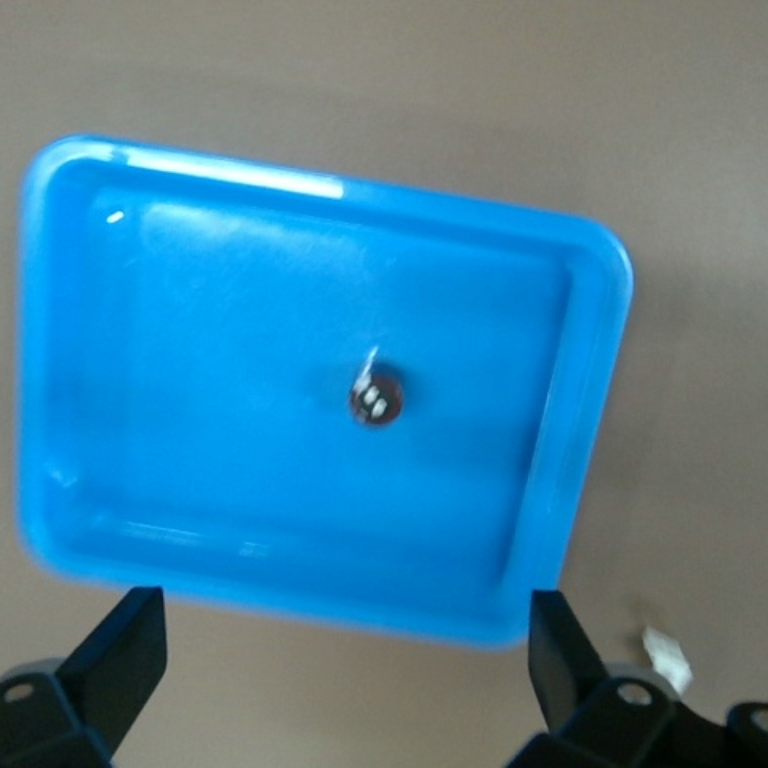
tool tip to the blue tray seen at (212, 300), distance please
Tell me briefly.
=> Roughly 0.252 m.
